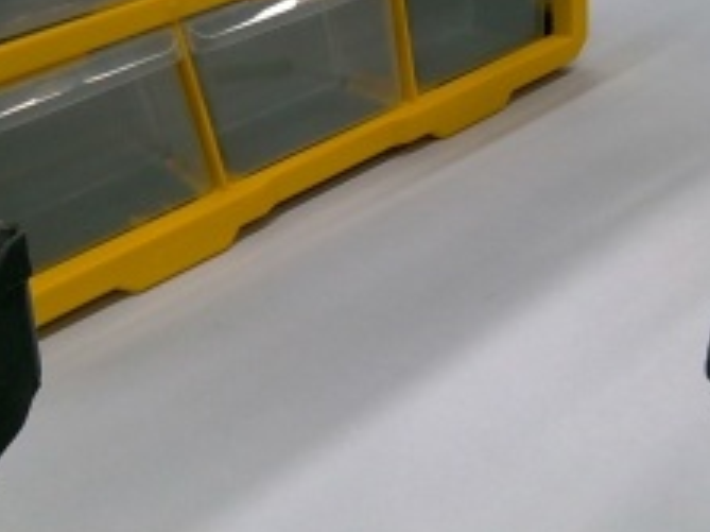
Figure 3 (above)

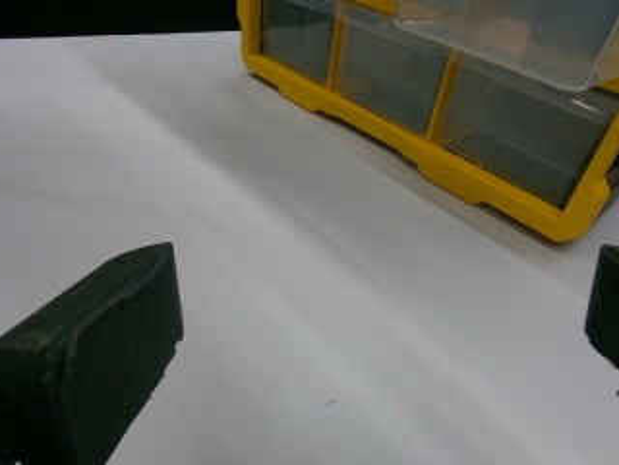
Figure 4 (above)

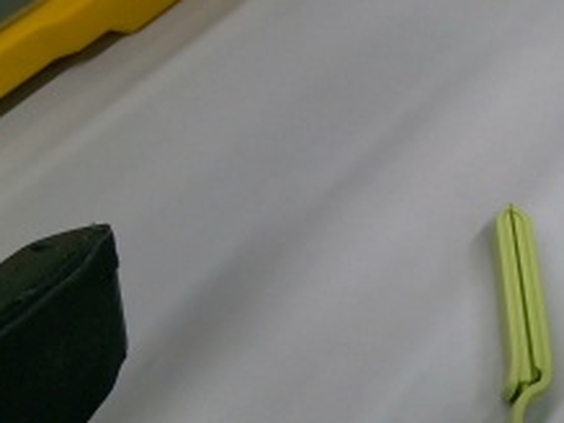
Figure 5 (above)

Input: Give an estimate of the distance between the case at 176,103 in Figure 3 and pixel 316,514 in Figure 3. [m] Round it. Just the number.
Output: 0.19
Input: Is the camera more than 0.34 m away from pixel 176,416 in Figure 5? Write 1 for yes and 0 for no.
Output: 0
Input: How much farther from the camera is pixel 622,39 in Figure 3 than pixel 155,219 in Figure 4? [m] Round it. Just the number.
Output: 0.22
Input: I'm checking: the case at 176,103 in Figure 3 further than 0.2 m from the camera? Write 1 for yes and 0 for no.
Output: 1
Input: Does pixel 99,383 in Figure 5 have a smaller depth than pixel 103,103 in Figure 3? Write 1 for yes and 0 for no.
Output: 1
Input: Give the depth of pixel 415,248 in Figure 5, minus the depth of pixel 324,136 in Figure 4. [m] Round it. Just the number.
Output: -0.21
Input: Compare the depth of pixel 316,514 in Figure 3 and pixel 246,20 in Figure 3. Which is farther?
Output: pixel 246,20 in Figure 3
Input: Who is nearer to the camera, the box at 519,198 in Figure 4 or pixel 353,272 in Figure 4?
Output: pixel 353,272 in Figure 4
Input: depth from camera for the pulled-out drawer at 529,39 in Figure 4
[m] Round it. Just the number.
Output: 0.20
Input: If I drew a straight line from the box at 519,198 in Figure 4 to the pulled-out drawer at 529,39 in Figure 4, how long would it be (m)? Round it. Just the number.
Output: 0.12
